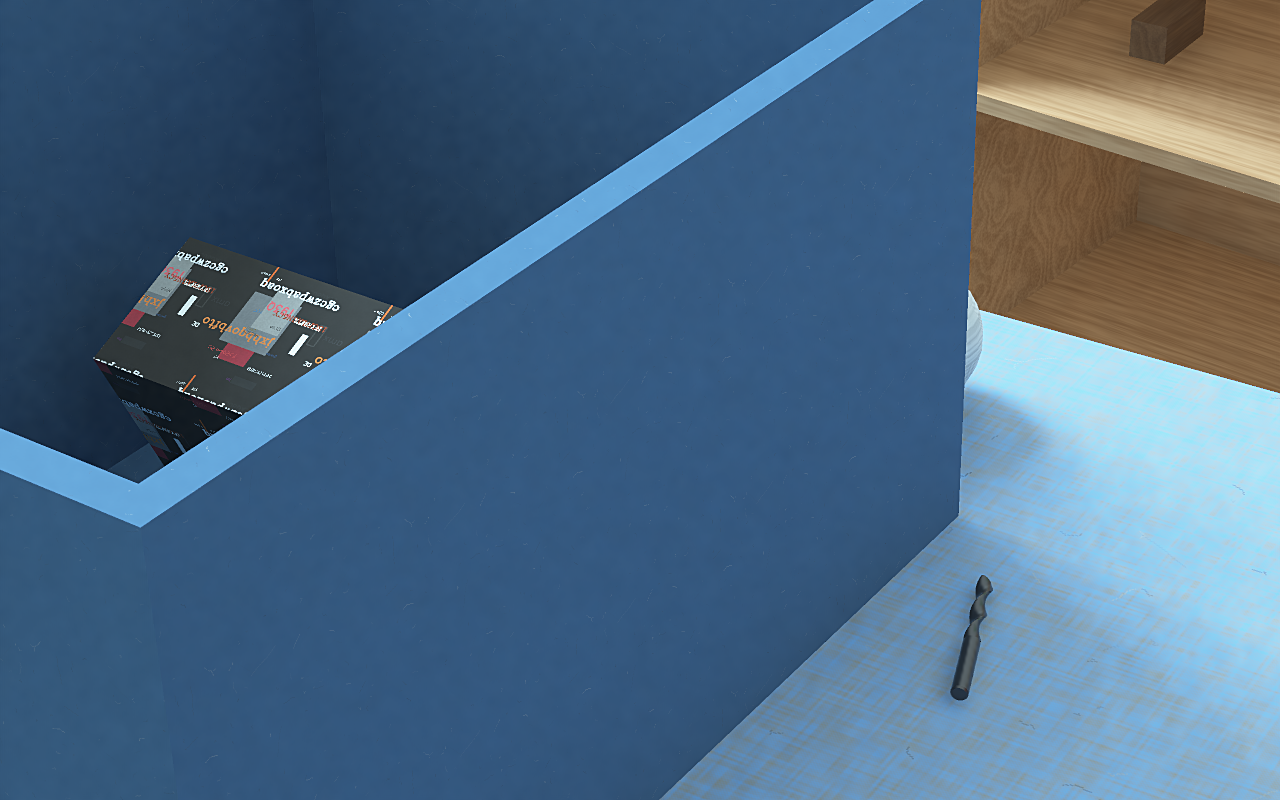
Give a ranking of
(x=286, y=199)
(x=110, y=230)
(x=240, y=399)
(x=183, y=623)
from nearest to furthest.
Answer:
(x=183, y=623)
(x=240, y=399)
(x=110, y=230)
(x=286, y=199)

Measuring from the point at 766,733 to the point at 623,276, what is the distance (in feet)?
0.68

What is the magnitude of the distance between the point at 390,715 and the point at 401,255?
40.3cm

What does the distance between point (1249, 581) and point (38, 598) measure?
0.48 metres

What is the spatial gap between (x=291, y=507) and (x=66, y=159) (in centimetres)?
35.5

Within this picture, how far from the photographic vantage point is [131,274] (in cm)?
104.7

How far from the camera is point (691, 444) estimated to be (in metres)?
0.85

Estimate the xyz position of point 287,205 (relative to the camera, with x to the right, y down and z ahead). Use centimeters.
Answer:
(-14.1, -7.8, 111.3)

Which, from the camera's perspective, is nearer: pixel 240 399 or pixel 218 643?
pixel 218 643

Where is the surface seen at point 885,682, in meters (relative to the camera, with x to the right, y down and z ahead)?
(0.083, 0.096, 0.946)

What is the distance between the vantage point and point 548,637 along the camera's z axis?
2.652ft

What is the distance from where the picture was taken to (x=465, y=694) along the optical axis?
2.556ft

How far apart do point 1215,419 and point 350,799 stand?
46.6 centimetres

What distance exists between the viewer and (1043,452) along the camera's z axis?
106.9 cm

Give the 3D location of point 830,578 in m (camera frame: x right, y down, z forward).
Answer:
(0.065, 0.061, 0.956)

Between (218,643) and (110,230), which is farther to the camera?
(110,230)

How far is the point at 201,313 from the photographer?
97.4 cm

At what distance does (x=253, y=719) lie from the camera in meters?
0.70

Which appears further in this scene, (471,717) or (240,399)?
(240,399)

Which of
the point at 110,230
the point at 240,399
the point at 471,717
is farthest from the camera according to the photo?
the point at 110,230

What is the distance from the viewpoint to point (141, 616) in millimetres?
656

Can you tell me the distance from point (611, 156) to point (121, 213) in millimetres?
183

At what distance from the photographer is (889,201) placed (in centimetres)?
91.2
